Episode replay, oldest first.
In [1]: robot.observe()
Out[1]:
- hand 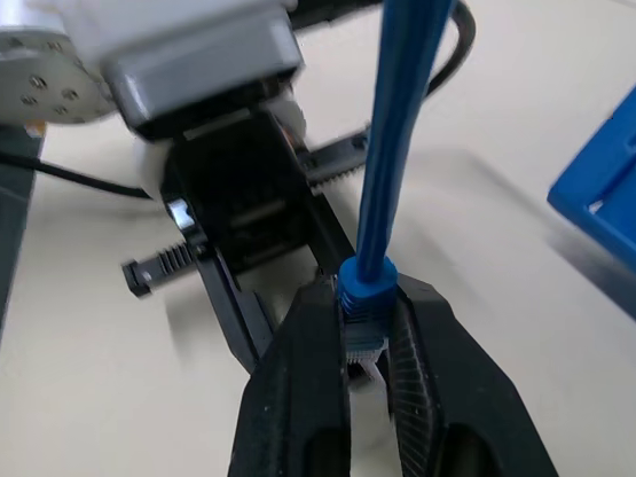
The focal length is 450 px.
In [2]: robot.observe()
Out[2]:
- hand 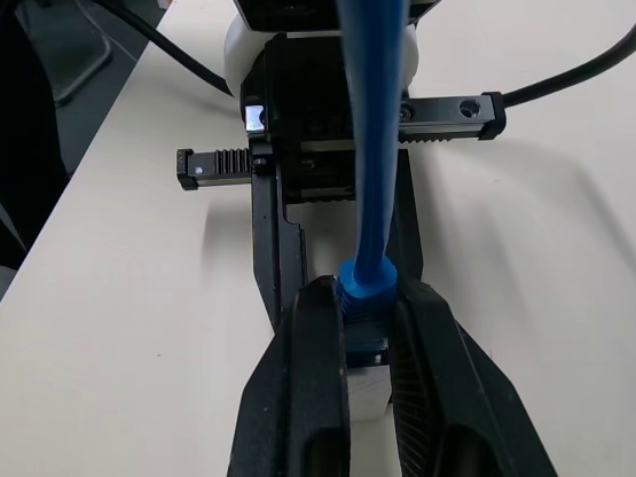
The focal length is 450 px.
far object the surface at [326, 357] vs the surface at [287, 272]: The surface at [287, 272].
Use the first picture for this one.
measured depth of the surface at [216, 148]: 13.9 centimetres.
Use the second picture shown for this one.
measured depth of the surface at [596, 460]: 13.1 centimetres.
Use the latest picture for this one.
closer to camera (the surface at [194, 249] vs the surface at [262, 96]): The surface at [262, 96].
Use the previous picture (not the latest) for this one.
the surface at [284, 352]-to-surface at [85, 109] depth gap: 12.3 centimetres.
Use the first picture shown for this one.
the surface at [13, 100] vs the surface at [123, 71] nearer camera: The surface at [123, 71].
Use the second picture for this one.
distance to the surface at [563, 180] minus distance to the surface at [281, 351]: 12.5 centimetres.
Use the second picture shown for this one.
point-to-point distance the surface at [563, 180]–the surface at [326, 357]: 17.0 centimetres.
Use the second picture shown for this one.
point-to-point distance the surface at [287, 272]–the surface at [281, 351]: 5.2 centimetres.
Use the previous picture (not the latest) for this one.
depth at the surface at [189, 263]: 15.0 centimetres.
